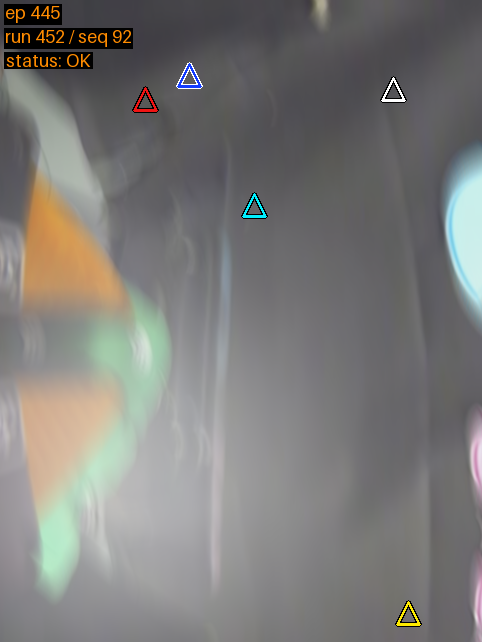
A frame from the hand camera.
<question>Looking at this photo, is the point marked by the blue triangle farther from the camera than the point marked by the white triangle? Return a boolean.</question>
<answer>True</answer>
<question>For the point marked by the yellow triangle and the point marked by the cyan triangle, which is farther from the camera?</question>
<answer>The point marked by the cyan triangle</answer>
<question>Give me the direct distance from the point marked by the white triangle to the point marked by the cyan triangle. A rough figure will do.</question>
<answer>About 380 millimeters</answer>
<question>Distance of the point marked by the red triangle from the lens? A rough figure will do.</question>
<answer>About 1029 millimeters</answer>
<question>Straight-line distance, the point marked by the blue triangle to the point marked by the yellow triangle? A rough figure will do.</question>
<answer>About 1272 millimeters</answer>
